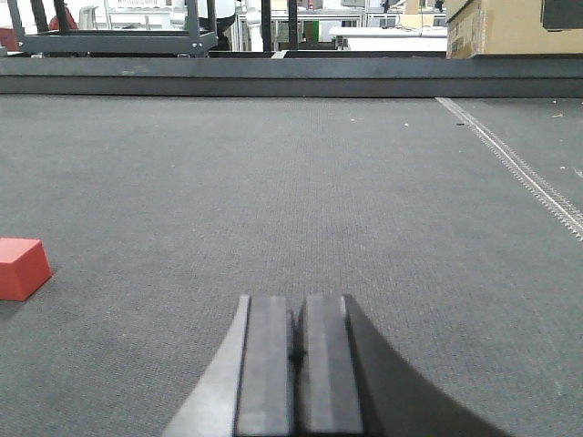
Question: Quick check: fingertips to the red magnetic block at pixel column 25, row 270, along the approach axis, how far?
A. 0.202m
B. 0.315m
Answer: A. 0.202m

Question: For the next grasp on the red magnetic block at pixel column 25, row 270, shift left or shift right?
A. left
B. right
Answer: A. left

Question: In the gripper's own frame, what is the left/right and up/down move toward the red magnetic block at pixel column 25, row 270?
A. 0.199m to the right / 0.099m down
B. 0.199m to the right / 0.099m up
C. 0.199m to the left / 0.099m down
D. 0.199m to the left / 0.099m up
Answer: C. 0.199m to the left / 0.099m down

